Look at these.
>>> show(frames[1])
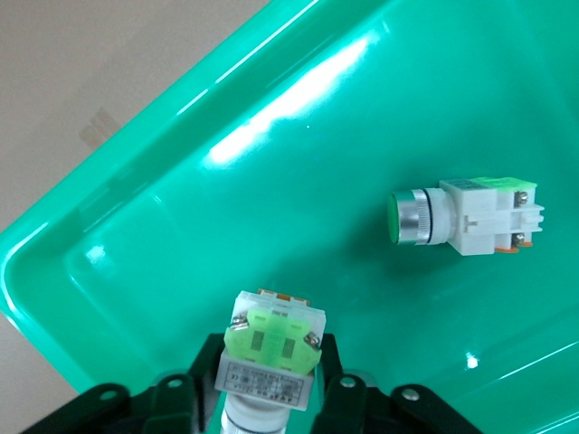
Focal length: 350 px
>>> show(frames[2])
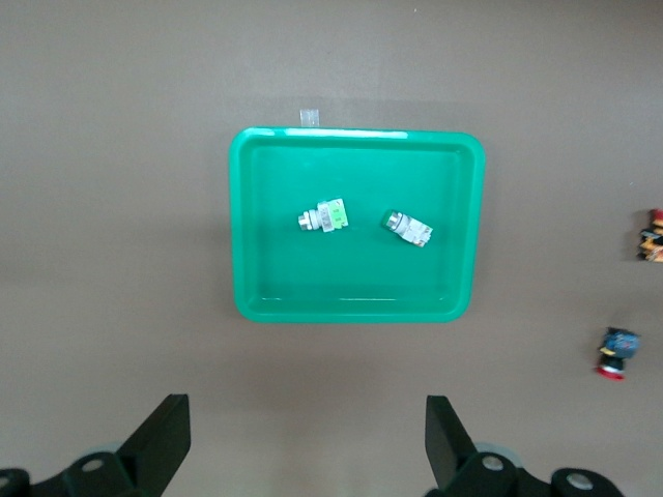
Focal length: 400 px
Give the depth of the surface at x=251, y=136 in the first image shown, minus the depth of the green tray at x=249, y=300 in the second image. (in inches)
-14.5
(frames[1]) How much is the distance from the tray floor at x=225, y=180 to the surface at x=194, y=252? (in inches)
1.9
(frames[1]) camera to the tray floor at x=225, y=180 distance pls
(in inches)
7.7
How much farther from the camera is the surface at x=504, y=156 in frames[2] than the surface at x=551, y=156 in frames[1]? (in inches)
14.9
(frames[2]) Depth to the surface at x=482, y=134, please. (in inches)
21.5
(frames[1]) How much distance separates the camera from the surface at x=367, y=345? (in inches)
8.4
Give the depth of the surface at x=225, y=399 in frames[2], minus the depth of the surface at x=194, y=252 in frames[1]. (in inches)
16.2
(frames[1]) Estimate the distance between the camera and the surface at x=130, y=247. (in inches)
8.3
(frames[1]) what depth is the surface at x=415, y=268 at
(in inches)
7.8
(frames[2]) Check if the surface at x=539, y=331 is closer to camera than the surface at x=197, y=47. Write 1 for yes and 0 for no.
0
